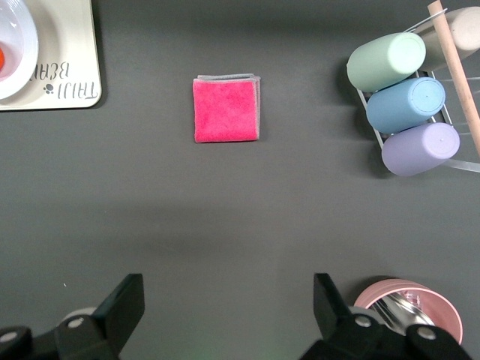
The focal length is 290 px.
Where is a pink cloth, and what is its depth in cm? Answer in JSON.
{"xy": [227, 100], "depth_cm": 52.8}
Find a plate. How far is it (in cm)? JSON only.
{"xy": [19, 37], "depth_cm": 53.6}
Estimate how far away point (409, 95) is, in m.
0.393
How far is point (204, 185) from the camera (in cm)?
57.9
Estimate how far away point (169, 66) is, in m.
0.540
